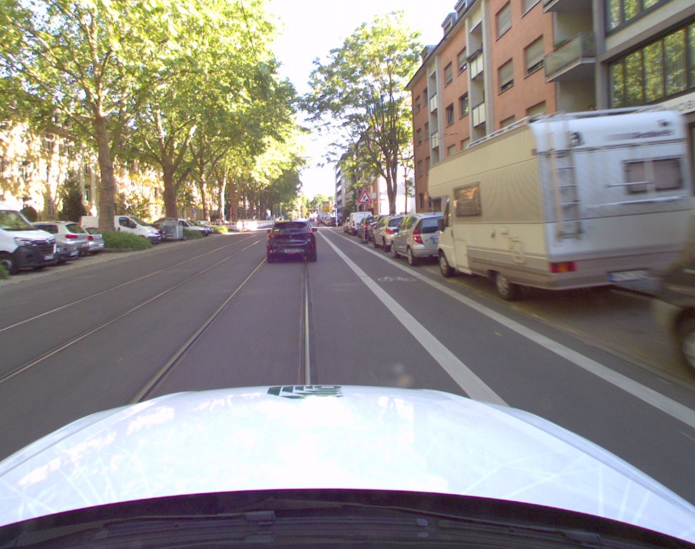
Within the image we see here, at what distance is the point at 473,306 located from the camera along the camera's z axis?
26.0 ft

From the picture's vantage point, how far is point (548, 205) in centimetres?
680

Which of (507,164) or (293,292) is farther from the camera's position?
(293,292)

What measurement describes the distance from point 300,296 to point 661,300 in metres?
5.50

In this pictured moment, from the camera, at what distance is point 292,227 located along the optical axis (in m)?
14.6

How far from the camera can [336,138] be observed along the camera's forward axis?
46.9 m

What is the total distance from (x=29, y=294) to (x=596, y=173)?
36.6 feet

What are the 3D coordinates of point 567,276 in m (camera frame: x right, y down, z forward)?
(3.06, -0.02, 6.82)

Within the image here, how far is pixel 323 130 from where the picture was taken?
37700 mm

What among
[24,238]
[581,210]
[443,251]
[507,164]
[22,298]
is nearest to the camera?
[581,210]

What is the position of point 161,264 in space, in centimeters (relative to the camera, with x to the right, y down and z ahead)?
(-661, -36, 1543)

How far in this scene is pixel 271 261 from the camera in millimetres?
14848

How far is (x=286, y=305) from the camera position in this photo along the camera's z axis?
25.6 feet

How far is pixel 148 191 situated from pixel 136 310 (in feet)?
197

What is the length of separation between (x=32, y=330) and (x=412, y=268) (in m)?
9.69

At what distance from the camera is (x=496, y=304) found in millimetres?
8289

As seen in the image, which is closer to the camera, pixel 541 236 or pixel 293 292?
pixel 541 236

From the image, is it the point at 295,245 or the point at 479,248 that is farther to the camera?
the point at 295,245

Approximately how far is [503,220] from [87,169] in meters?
48.0

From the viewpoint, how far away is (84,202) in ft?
141

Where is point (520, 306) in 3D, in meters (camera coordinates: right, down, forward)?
(2.82, 0.48, 8.01)

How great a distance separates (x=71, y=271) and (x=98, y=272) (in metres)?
1.77

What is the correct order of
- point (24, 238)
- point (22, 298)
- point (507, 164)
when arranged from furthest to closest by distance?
point (24, 238)
point (22, 298)
point (507, 164)
